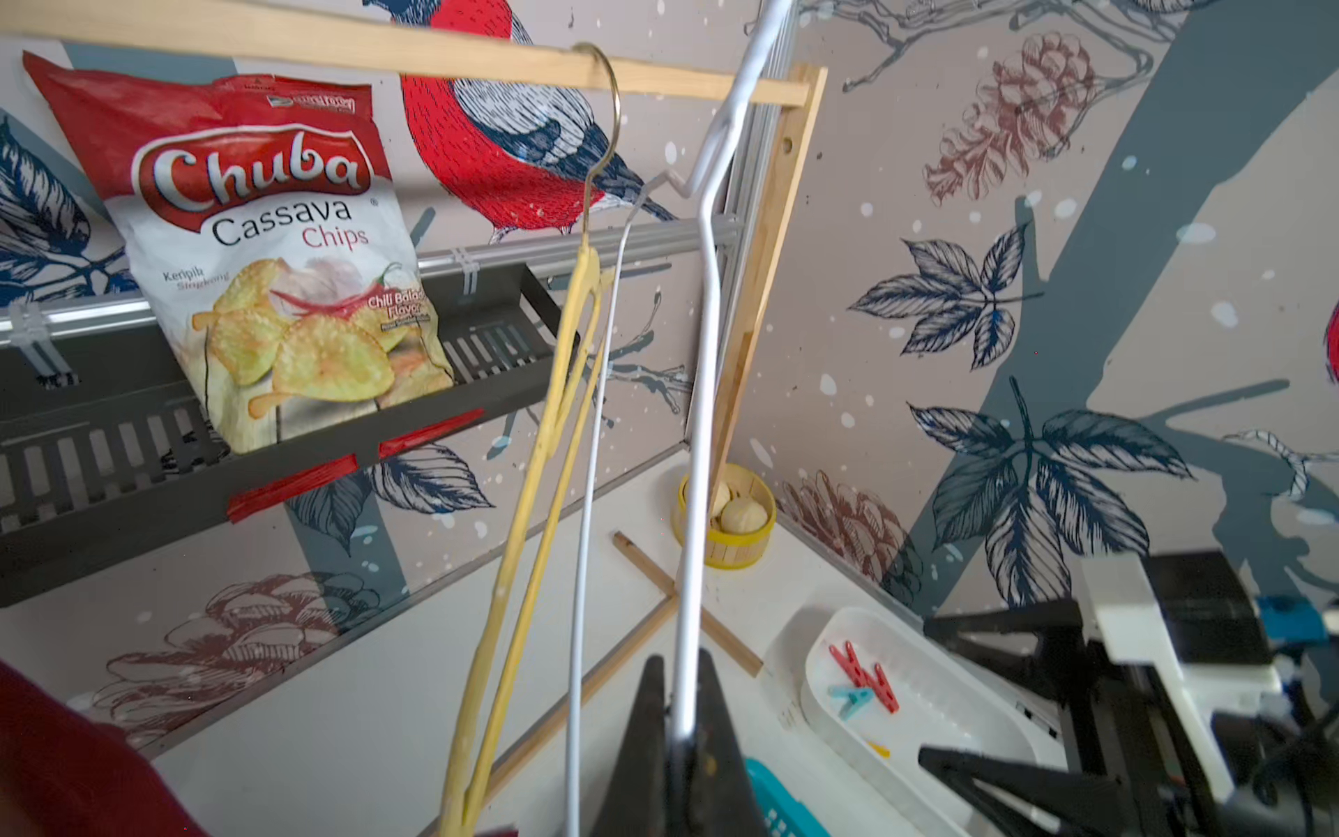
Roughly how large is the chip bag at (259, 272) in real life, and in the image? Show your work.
True size ~ 23.2 cm
Endpoints: (200, 86), (309, 430)
Size in pixels = sqrt((309 - 200)**2 + (430 - 86)**2) = 361 px
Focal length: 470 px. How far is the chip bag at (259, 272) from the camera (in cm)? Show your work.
Depth = focal length * true size / size in pixels = 470 * 23.2 / 361 = 30.2 cm
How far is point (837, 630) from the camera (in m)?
0.639
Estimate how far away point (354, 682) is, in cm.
54.2
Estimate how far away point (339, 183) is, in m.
0.350
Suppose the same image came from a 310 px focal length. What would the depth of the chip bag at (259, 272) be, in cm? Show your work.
Depth = focal length * true size / size in pixels = 310 * 23.2 / 361 = 19.9 cm
